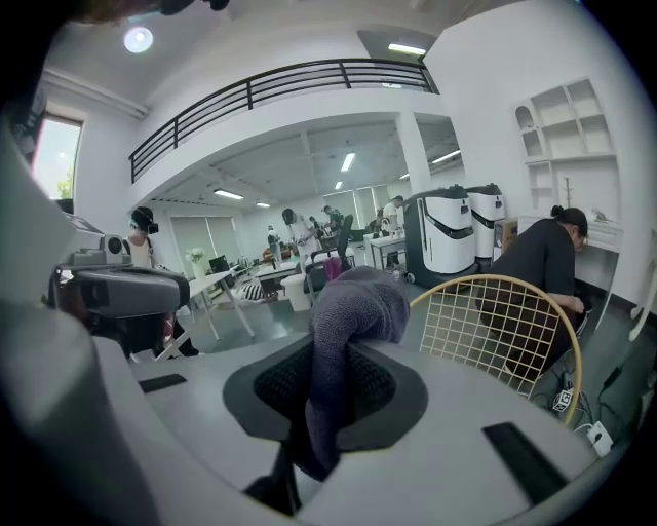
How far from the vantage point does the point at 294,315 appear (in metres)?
1.805

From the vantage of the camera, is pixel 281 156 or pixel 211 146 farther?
pixel 281 156

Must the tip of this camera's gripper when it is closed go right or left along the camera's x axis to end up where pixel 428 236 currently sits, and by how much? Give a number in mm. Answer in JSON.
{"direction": "right", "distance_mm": 1031}

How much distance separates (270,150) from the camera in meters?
2.563

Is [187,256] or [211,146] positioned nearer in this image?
[187,256]

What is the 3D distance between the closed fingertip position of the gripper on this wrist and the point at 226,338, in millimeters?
2071

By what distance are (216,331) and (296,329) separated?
100.8 cm

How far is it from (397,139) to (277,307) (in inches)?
163.26

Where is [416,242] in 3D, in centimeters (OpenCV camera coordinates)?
(99.0, -18.6, 165.0)

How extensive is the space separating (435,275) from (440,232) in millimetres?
460

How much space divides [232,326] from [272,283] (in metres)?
0.847

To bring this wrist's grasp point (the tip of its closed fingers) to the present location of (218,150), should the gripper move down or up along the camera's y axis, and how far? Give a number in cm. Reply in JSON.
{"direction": "up", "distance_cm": 161.4}

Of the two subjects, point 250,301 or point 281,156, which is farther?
point 281,156

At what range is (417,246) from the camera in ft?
5.388

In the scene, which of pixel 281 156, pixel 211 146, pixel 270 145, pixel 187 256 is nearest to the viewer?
pixel 187 256

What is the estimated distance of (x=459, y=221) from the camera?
1.230 metres

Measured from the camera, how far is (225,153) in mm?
1846

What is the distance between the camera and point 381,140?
3.001 m

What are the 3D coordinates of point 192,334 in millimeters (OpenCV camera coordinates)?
(-1963, 1077, 1677)

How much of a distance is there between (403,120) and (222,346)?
12.277 feet

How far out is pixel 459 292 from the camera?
1339mm

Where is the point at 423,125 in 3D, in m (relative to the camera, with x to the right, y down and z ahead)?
(1.941, -2.764, 2.351)

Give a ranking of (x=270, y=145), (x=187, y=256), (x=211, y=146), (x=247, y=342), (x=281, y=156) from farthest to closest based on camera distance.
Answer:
1. (x=281, y=156)
2. (x=270, y=145)
3. (x=211, y=146)
4. (x=247, y=342)
5. (x=187, y=256)

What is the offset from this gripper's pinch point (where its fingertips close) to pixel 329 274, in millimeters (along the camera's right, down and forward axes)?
(1, 77, 1180)

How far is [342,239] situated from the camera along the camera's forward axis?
1.454 meters

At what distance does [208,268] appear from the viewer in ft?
14.665

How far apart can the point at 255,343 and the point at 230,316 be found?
3.350 ft
